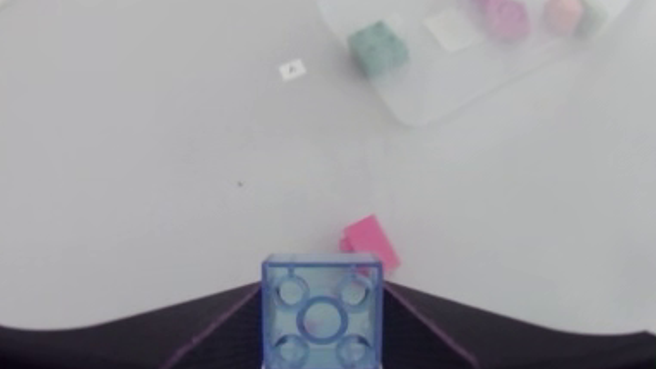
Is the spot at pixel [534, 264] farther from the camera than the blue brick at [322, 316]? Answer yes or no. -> Yes.
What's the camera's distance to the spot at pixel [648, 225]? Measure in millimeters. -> 224 millimeters.
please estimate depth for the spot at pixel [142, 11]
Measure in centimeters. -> 33.6 centimeters.
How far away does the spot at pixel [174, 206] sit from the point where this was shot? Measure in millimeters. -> 255 millimeters.
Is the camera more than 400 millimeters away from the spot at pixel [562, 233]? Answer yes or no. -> No.
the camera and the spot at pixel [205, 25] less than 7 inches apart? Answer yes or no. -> No.
